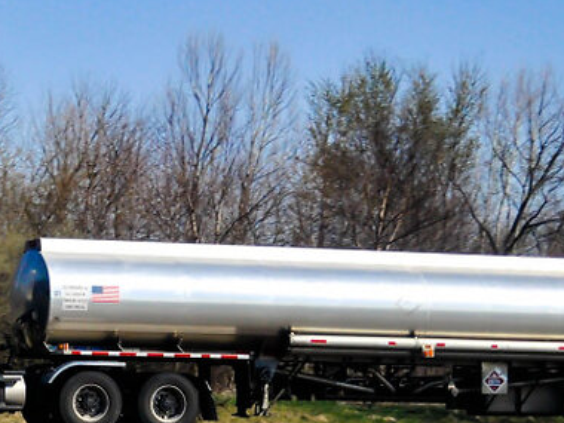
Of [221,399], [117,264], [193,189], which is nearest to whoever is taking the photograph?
[117,264]

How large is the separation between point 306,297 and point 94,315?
3456 millimetres

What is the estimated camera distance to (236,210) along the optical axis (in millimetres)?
44727

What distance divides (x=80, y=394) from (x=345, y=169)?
77.4 feet

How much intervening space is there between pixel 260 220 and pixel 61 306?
72.2ft

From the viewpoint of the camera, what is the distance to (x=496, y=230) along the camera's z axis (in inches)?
1882

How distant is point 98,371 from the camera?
77.1 ft

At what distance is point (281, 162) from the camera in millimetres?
46032

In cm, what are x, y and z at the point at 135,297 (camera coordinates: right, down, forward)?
(-227, 135, 2320)

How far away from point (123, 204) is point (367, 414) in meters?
13.4

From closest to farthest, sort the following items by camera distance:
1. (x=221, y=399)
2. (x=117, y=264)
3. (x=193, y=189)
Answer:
(x=117, y=264)
(x=221, y=399)
(x=193, y=189)

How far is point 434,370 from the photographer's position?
2635 cm

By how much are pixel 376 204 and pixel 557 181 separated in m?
5.85

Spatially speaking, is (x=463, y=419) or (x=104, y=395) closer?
(x=104, y=395)

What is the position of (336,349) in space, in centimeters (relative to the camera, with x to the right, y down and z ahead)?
(84, 223, 2457)

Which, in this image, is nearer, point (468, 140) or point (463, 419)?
point (463, 419)

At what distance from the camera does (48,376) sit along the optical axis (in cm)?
2335

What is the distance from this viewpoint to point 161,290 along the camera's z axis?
23295mm

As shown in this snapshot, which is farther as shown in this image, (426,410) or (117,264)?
(426,410)

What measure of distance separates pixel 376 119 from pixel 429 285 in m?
22.3

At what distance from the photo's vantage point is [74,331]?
23153mm

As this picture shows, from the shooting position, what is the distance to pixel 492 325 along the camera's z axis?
25579mm

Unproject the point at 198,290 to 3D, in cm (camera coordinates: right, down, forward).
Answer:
(-132, 124, 2352)
